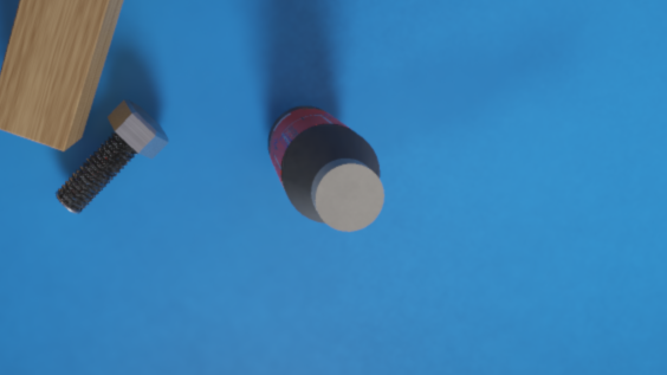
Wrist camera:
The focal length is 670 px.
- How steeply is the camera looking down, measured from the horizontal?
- About 74°.
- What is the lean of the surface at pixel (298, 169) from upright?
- About 21°.
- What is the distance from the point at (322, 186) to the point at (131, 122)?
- About 152 mm.
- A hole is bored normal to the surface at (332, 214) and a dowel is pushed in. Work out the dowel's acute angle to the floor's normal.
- About 0°.
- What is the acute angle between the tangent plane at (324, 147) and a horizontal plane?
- About 69°.
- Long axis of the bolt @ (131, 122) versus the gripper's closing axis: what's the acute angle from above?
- About 45°.
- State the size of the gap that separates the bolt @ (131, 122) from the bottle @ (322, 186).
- About 62 mm.
